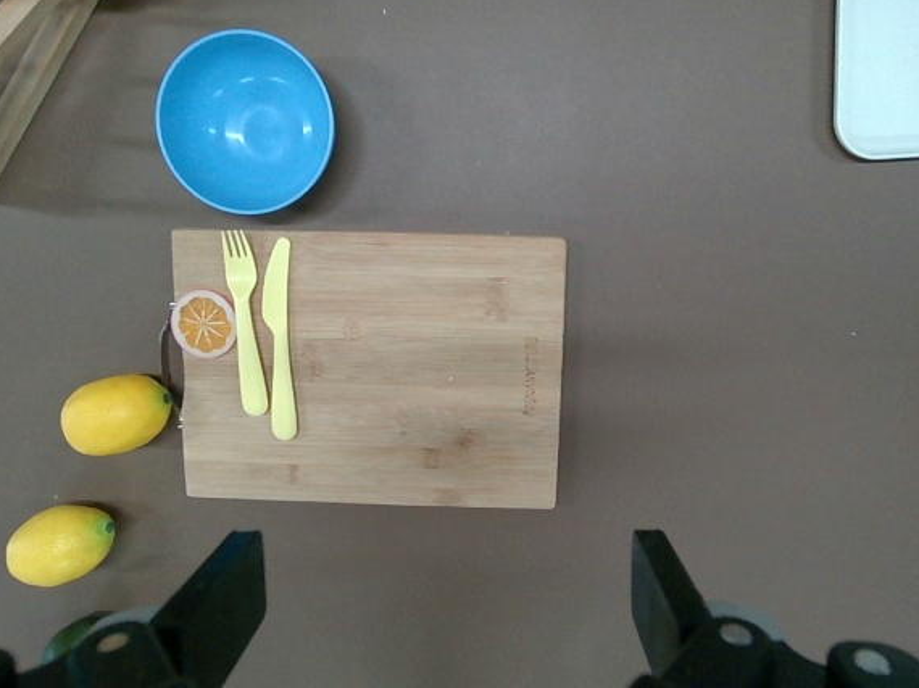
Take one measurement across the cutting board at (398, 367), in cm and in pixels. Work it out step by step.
True size ≈ 32.1 cm
Edges: (184, 360), (560, 374)
Apparent size = √((560 − 184)² + (374 − 360)²) = 376 px
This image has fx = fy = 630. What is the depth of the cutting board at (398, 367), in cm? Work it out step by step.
Depth = focal length × true size ÷ apparent size = 630 × 32.1 ÷ 376 = 53.8 cm
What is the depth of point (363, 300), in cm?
52.3
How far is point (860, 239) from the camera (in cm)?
51.9
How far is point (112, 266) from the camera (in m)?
0.536
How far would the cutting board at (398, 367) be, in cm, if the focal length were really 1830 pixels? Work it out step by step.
Depth = focal length × true size ÷ apparent size = 1830 × 32.1 ÷ 376 = 156.2 cm
